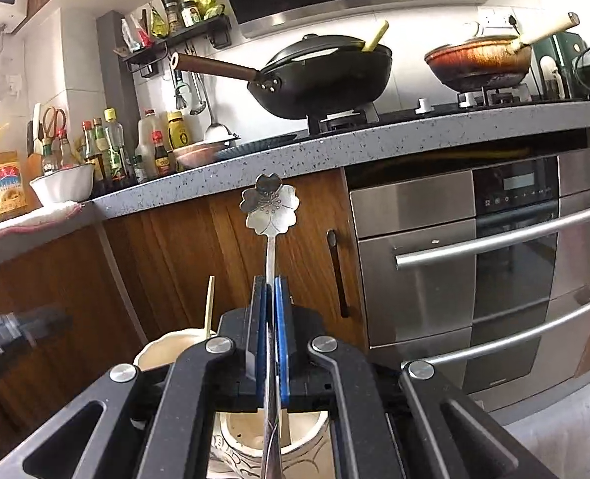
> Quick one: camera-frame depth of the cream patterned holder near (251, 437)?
8.2 inches.
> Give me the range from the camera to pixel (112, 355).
19.6 inches.
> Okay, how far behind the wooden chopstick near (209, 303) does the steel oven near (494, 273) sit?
7.8 inches.
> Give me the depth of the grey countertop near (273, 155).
16.1 inches.
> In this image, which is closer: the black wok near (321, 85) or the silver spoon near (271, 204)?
The silver spoon.
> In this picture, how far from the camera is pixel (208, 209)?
18.8 inches.
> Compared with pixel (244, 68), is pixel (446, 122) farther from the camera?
Nope.
